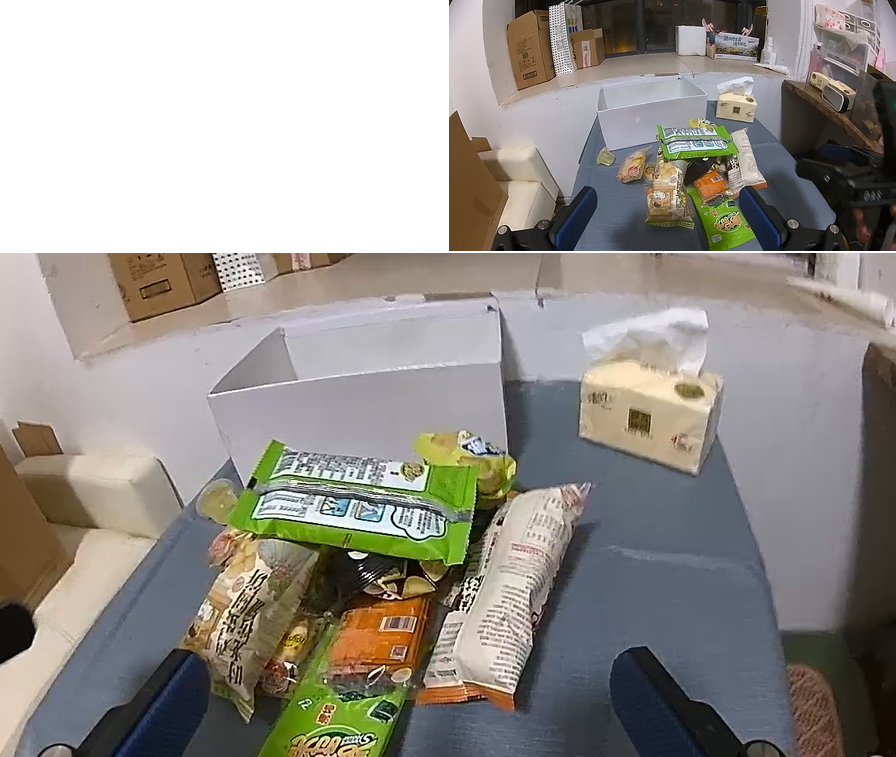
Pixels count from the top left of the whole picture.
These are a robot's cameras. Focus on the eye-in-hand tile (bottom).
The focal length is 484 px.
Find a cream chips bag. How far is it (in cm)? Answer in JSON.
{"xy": [250, 608], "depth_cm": 28.9}
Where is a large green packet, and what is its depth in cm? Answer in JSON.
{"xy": [360, 506], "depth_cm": 29.6}
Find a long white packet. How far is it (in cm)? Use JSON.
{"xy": [509, 592], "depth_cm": 26.8}
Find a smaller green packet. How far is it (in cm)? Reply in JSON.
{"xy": [320, 749], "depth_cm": 25.1}
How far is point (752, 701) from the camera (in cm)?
23.4
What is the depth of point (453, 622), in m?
0.29
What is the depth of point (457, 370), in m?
0.39
